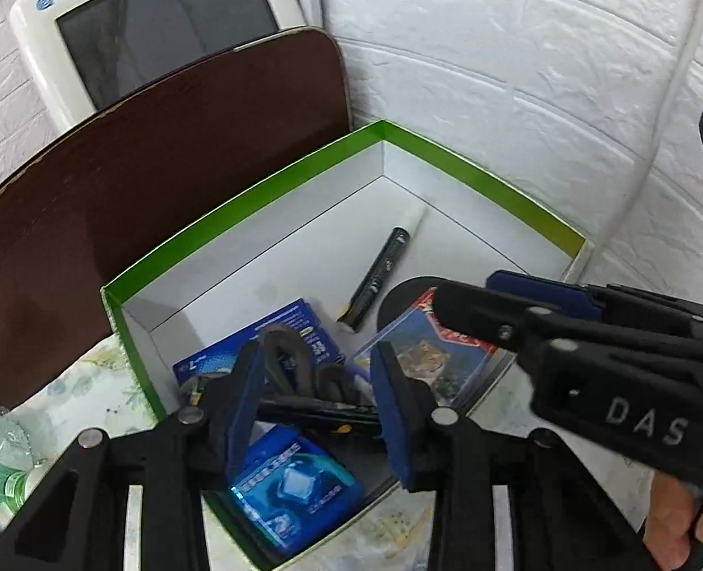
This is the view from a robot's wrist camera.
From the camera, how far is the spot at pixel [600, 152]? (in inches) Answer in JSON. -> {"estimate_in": 6.3}
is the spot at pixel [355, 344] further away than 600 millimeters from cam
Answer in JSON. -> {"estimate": false}
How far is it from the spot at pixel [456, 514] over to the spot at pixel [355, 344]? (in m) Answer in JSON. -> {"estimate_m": 0.183}
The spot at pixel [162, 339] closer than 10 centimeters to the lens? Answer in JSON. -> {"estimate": false}
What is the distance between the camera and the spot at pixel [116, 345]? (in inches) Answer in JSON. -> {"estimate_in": 8.7}
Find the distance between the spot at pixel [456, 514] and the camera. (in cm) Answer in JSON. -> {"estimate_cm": 5.3}
